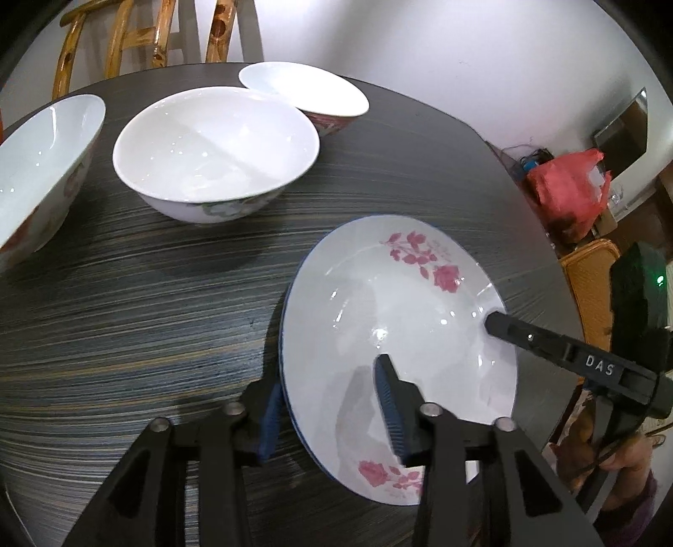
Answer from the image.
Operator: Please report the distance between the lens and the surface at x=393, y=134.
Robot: The surface at x=393, y=134 sits about 26.9 centimeters away.
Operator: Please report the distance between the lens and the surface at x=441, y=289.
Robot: The surface at x=441, y=289 sits about 16.9 centimeters away.
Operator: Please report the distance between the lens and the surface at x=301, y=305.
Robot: The surface at x=301, y=305 sits about 11.4 centimeters away.
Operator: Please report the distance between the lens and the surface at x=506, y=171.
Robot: The surface at x=506, y=171 sits about 43.8 centimeters away.
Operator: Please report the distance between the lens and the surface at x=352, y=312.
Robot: The surface at x=352, y=312 sits about 14.2 centimeters away.
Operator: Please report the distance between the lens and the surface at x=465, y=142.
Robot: The surface at x=465, y=142 sits about 38.5 centimeters away.
